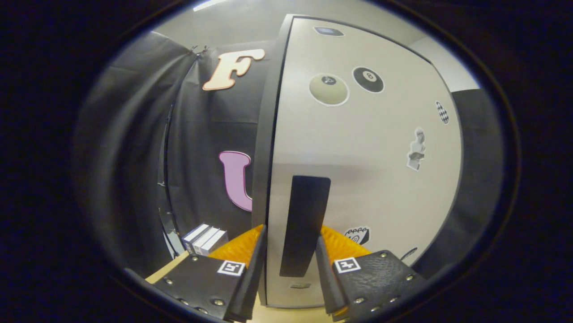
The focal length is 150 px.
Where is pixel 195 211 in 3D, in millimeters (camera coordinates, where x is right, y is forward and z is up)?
(-413, 526, -220)

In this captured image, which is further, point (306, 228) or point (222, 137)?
point (222, 137)

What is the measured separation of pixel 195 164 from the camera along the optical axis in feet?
1.657

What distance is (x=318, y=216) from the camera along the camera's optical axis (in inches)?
4.99

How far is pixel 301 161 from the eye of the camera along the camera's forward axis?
14.7 cm

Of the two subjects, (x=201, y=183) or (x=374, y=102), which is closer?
(x=374, y=102)

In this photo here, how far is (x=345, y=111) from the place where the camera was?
142mm

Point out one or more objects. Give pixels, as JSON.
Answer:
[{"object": "light tabletop", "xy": [168, 269]}]

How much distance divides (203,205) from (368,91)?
659mm

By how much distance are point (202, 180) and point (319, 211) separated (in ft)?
1.757

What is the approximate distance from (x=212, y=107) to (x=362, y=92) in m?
0.545

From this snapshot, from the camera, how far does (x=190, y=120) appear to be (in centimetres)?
48.6

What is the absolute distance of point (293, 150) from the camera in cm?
14.7

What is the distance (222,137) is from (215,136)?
0.034 m

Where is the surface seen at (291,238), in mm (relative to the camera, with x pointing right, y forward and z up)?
(2, 131, -82)

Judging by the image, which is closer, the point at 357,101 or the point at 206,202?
the point at 357,101

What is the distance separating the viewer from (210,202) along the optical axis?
0.518m

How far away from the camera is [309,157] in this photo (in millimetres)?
147
